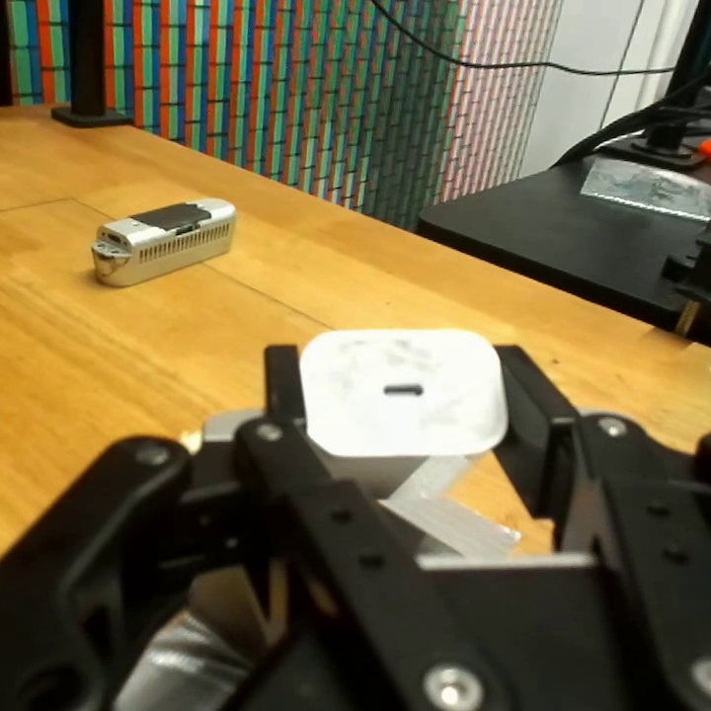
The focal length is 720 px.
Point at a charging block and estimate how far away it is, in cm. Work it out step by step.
Location: (400, 386)
Endpoints: (303, 393), (504, 393)
Size in the image = 504 - 303 = 201 px
Real size: about 4.2 cm
Depth = focal length * real size / size in the image = 720 * 4.2 / 201 = 15.0 cm
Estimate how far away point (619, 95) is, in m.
2.313
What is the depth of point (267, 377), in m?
0.148
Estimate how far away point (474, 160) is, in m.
1.589
